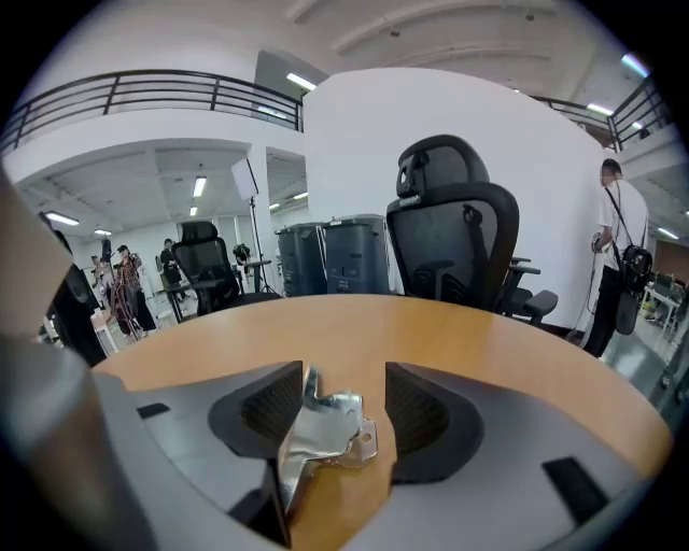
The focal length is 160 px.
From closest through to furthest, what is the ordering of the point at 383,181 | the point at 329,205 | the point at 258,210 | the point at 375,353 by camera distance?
the point at 375,353, the point at 383,181, the point at 258,210, the point at 329,205

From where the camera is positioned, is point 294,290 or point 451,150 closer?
point 451,150

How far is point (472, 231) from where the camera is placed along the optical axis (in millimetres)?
320

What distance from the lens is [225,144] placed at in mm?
1683

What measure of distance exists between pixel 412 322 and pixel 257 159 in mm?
2938

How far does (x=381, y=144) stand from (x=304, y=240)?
165.6 centimetres

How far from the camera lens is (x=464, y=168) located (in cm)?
30.7

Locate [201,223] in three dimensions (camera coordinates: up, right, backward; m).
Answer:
(0.500, -1.234, -1.141)

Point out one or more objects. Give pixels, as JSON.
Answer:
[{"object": "metal clip", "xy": [329, 431]}]

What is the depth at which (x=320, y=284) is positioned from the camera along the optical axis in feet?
7.389

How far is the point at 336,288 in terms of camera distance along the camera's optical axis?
5.783ft

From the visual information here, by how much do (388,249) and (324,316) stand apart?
152.1 centimetres

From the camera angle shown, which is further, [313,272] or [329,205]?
[329,205]

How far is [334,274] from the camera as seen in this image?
1.739 meters

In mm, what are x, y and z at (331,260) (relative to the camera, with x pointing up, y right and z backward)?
(200, -111, -1732)

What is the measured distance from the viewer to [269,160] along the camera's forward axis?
2.868 metres

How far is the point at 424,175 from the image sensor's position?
388 mm

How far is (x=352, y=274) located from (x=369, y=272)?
0.170 meters
